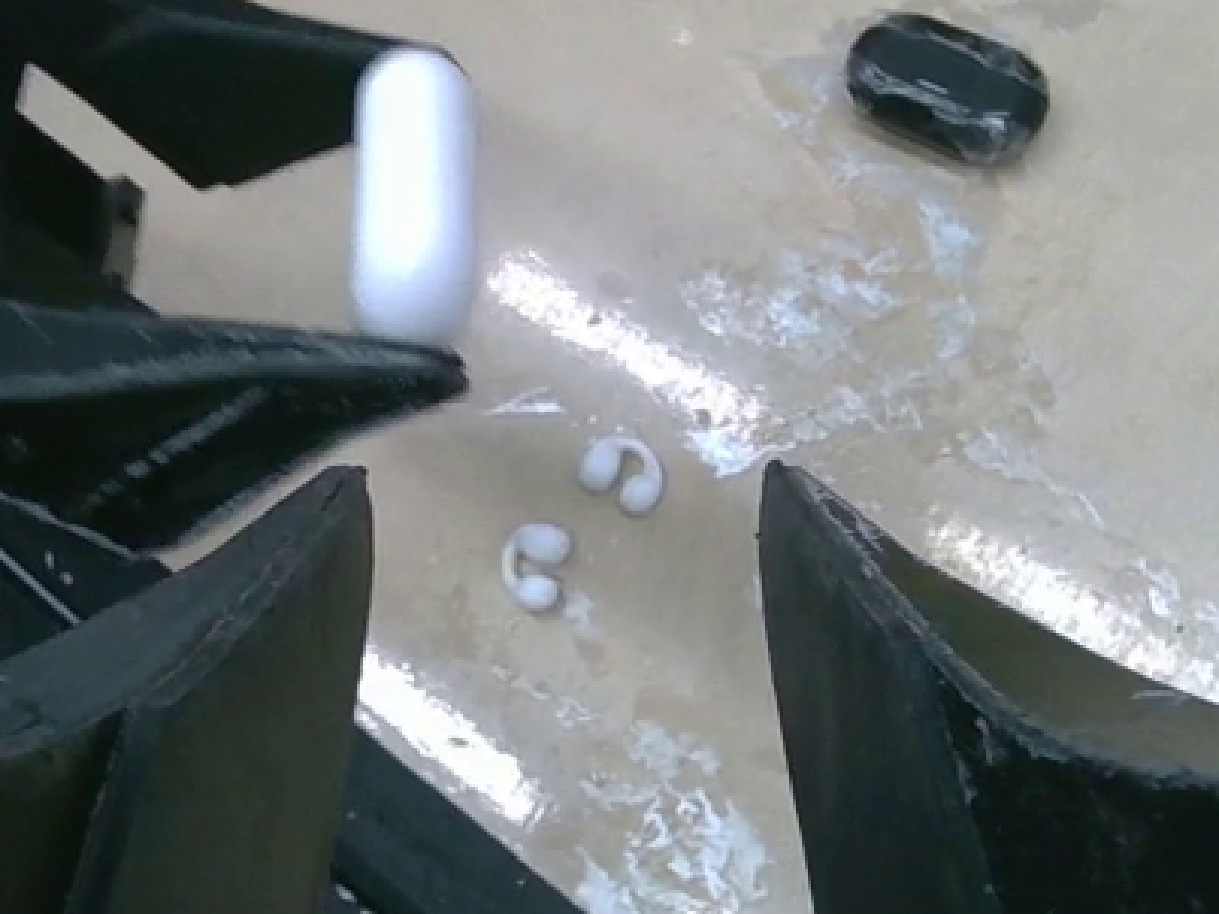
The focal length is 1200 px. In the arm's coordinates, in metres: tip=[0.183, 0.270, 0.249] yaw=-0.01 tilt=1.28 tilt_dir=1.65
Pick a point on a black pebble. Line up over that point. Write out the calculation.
Black pebble: at (933, 86)
Spot straight below the gripper: (788, 696)
Offset right in the image ≈ 0.062 m
Offset up in the image ≈ 0.183 m
Image right, in the arm's axes = (cos(yaw), sin(yaw)) = (cos(-0.01), sin(-0.01)) = (1.000, -0.010)
Image up, in the arm's axes = (-sin(yaw), cos(yaw)) = (0.010, 1.000)
Move = offset right × image right + offset up × image up = 0.062 × (1.000, -0.010) + 0.183 × (0.010, 1.000) = (0.064, 0.182) m
Target = tip + move = (0.183, 0.270) + (0.064, 0.182) = (0.247, 0.452) m
Distance to move = √(0.064² + 0.182²) = 0.193 m
Already lined up (within 0.02 m)? 0.193 ≥ 0.02, so no
